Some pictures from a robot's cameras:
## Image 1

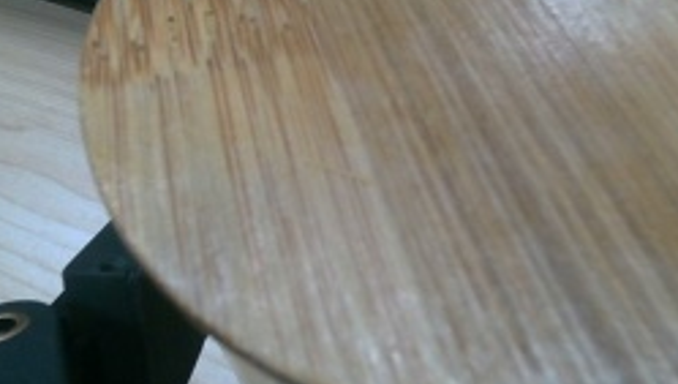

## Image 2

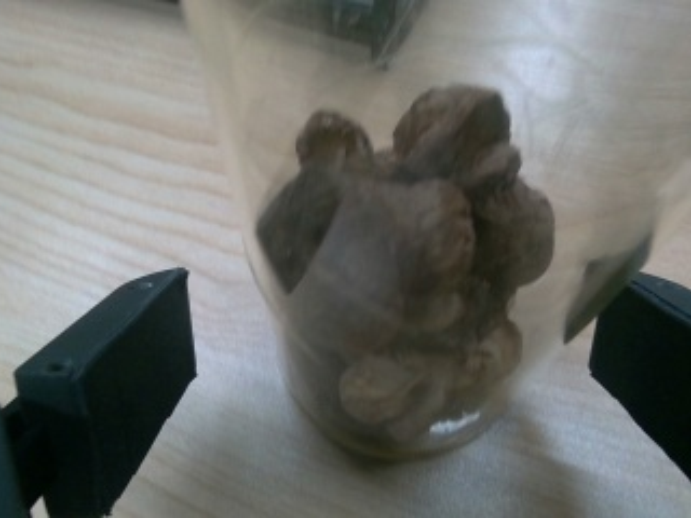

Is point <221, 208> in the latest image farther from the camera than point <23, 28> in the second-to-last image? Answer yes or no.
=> No.
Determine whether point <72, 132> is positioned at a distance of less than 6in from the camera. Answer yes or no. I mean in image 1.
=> No.
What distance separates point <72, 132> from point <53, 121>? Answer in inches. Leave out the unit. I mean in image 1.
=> 0.4
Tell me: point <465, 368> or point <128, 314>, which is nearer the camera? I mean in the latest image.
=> point <128, 314>
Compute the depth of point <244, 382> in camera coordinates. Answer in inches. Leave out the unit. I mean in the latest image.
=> 4.6
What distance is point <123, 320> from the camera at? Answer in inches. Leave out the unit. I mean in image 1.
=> 3.1
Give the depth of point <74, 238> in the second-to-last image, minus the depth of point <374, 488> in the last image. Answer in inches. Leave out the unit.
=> 4.2
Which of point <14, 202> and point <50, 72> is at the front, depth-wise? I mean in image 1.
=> point <14, 202>
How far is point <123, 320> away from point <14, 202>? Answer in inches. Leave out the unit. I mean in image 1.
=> 6.4
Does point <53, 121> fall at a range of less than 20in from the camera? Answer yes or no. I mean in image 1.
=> Yes.
